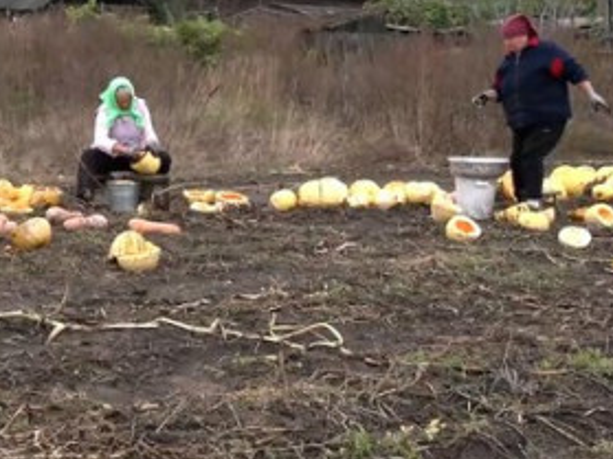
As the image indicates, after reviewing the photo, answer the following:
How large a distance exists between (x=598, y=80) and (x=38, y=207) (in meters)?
10.2

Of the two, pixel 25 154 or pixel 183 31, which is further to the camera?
pixel 183 31

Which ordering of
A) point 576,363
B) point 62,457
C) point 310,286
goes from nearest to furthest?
point 62,457
point 576,363
point 310,286

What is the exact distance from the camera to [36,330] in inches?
212

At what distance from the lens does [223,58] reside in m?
17.4

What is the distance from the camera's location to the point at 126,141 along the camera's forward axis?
33.4 feet

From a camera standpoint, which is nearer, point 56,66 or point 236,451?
point 236,451

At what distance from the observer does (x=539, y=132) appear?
9854 mm

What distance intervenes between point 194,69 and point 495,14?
14.5m

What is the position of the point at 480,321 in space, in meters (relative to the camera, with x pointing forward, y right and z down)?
(5.88, 0.76, 0.41)

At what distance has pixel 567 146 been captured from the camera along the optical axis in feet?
54.2

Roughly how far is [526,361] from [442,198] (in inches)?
185

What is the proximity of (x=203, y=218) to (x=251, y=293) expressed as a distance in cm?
303

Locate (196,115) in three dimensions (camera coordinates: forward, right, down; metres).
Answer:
(15.37, -1.30, -1.34)

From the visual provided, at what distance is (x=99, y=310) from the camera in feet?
19.3

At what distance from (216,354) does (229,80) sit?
1148 cm

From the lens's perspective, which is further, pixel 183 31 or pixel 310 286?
pixel 183 31

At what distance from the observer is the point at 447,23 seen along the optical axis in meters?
27.0

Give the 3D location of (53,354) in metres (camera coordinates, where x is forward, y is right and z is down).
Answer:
(4.97, -0.98, 0.49)

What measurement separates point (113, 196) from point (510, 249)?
3089 mm

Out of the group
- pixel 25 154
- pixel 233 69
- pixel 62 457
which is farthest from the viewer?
pixel 233 69

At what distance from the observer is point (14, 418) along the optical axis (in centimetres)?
400

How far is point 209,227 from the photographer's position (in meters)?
8.93
